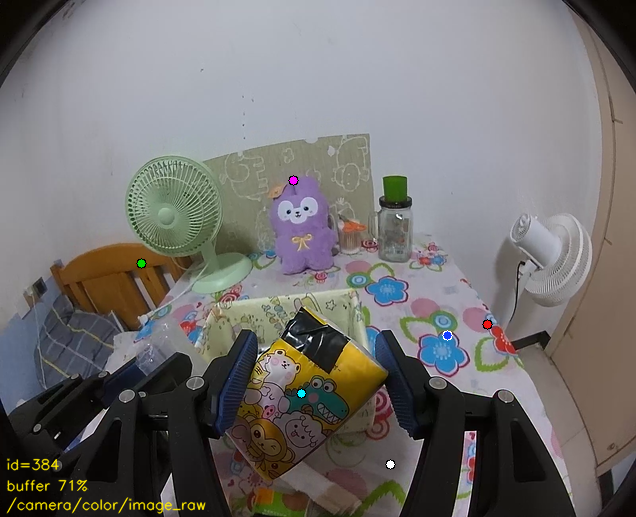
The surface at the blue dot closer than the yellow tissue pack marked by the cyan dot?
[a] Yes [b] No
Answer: b
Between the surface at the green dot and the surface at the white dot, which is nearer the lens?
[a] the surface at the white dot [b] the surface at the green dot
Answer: a
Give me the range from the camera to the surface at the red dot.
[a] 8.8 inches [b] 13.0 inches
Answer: b
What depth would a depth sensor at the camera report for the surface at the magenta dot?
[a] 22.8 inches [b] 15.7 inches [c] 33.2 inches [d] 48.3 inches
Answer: a
